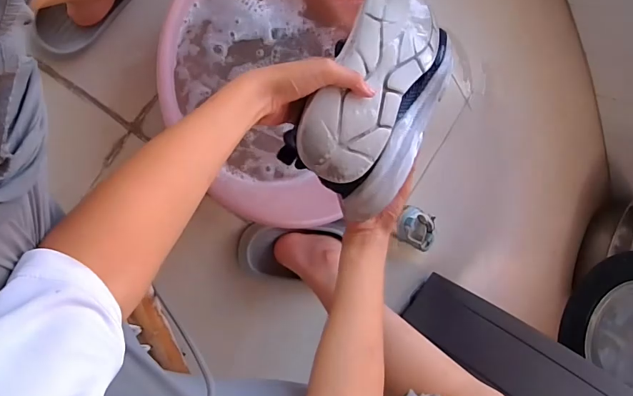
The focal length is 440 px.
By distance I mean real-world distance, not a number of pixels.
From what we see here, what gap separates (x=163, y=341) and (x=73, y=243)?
9.29 inches

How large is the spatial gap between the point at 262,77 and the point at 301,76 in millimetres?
34

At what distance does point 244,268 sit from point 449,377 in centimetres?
35.3

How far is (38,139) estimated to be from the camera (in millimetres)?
152

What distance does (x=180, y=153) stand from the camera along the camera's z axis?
0.28 meters

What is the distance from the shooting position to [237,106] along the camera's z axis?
1.096ft

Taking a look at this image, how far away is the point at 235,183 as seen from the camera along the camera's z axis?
0.60m

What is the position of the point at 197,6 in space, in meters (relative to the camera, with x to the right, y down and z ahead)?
(-0.137, -0.247, 0.504)

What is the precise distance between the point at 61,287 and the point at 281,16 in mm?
506

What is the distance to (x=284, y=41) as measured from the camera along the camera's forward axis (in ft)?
1.91

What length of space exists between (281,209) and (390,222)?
19.2cm

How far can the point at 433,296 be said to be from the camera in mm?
937

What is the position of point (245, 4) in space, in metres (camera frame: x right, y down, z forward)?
(-0.081, -0.260, 0.542)

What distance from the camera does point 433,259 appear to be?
978 mm

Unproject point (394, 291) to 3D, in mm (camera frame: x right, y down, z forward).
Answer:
(175, 197, 935)

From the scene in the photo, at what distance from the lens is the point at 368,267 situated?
18.10 inches

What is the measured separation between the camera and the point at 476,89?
3.152 ft

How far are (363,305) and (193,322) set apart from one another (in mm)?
342
